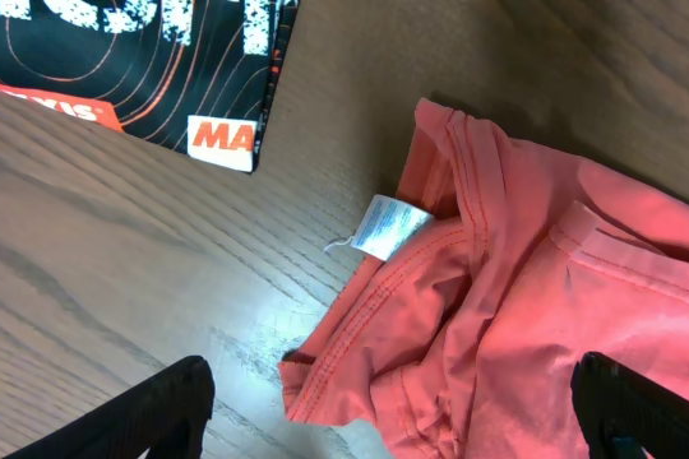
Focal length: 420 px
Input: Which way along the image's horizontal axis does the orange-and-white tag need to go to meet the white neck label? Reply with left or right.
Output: right
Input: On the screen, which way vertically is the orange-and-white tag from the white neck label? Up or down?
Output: up
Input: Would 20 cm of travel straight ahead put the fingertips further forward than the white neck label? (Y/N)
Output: Y
